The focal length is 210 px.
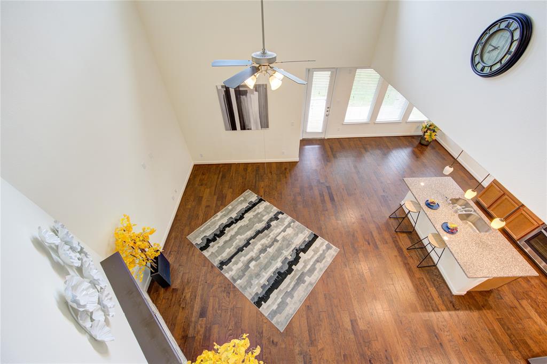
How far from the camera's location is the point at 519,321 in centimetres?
305

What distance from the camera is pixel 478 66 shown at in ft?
6.82

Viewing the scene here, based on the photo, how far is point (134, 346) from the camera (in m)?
1.36

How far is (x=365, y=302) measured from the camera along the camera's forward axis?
3289mm

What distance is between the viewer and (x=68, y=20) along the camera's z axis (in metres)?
2.23

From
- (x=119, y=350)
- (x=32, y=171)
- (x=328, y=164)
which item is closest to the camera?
(x=119, y=350)

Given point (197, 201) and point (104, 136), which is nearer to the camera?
point (104, 136)

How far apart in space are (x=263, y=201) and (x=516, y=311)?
4.43 metres

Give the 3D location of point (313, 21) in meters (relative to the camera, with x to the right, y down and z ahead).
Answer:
(0.69, -2.77, 3.67)

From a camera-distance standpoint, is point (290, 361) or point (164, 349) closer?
point (164, 349)

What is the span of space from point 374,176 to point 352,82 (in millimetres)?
2539

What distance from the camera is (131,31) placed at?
3275 mm

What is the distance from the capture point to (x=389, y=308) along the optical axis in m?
3.23

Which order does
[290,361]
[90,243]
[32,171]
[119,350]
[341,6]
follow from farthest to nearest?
[341,6] > [290,361] > [90,243] > [32,171] > [119,350]

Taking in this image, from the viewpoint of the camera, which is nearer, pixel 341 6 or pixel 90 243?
pixel 90 243

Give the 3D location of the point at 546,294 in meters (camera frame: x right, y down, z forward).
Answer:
(4.23, 1.74, 3.29)

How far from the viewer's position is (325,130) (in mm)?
6523

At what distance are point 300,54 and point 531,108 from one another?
133 inches

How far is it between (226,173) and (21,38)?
3.98 metres

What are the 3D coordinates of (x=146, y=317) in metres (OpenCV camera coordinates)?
(-0.88, 0.94, 1.47)

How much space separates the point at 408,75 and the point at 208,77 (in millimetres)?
3536

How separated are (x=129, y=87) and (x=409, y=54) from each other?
420cm

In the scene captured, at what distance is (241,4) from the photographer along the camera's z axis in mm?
3445
